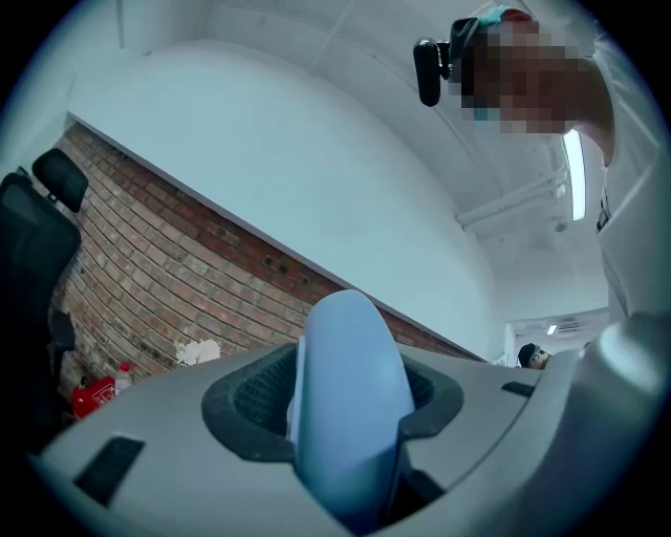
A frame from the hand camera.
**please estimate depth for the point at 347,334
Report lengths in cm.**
Around 9.4 cm.

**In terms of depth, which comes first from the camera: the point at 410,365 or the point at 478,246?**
The point at 410,365.

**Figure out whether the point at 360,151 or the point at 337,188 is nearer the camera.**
The point at 337,188.

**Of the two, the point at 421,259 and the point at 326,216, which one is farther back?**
The point at 421,259.

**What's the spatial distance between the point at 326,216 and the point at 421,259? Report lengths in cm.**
Around 72.6 cm.

